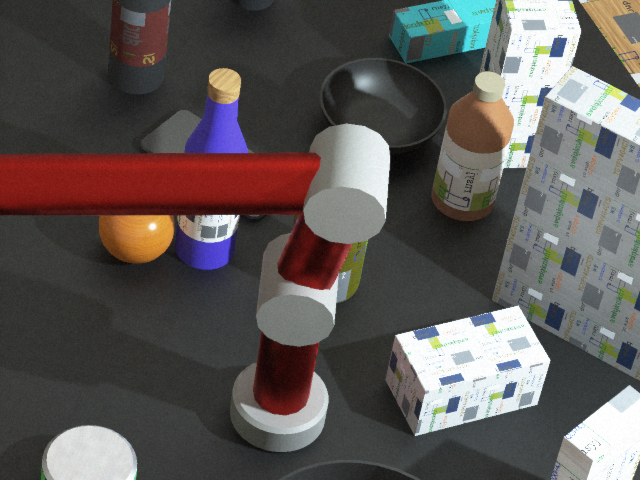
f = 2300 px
Prompt: distance camera the bottle at x=473, y=151
In metres, please.
Response: Approximately 2.29 metres.

Prompt: checking depth order, the bowl at x=385, y=101 or the box at x=466, y=370 nearer the camera?
Response: I'd say the box.

Prompt: Need depth of pixel x=128, y=18 from the camera. In metres, please.
Response: The camera is 2.36 metres from pixel x=128, y=18.

Prompt: Depth to pixel x=458, y=158, please. In metres, please.
Response: Approximately 2.30 metres.

Prompt: Let me know the depth of pixel x=444, y=45. In metres, please.
Response: Around 2.52 metres.

Prompt: If I drew a straight line from the bottle at x=473, y=151 to pixel x=444, y=45, how long would it be? In metres, please.
Response: 0.26 metres or so.

